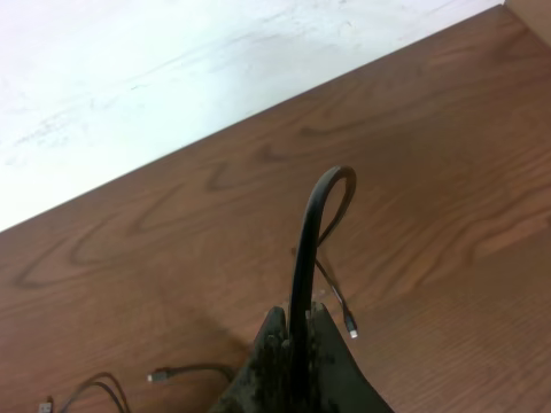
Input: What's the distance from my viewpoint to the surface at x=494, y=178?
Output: 0.485 meters
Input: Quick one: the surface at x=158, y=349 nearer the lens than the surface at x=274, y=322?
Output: Nope
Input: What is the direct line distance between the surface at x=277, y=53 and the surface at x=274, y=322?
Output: 0.514 meters
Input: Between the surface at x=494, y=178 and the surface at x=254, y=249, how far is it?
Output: 0.337 meters
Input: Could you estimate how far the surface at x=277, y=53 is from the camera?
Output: 0.533 meters
